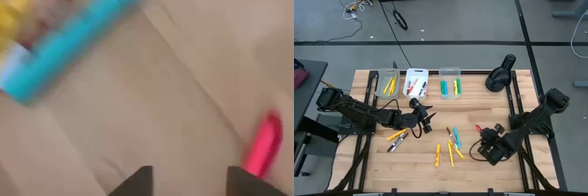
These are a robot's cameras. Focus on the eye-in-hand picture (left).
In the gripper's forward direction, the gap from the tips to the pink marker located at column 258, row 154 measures 7.6 centimetres.
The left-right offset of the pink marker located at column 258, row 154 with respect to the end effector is 4.9 centimetres to the right.
